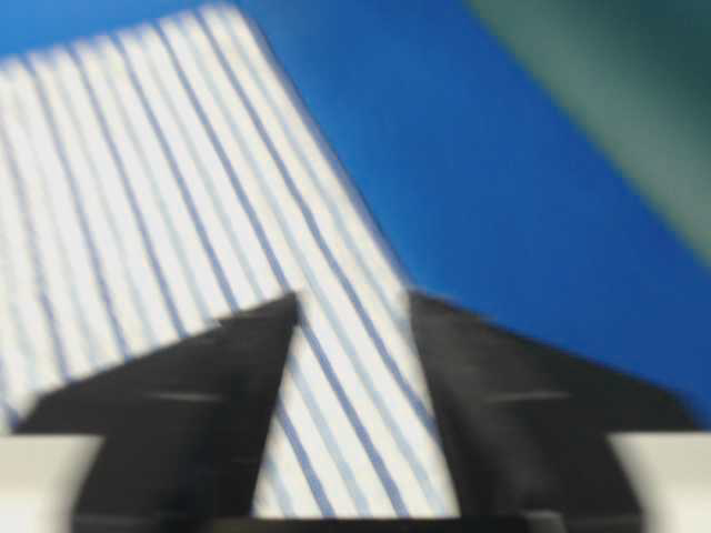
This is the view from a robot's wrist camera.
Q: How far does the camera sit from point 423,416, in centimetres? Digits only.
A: 31.2
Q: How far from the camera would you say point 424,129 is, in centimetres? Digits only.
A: 41.7
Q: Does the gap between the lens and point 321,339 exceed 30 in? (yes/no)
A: no
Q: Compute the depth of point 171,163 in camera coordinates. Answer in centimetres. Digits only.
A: 40.7
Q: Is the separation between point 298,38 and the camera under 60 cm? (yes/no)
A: yes
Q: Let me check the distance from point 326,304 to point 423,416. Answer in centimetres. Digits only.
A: 7.3
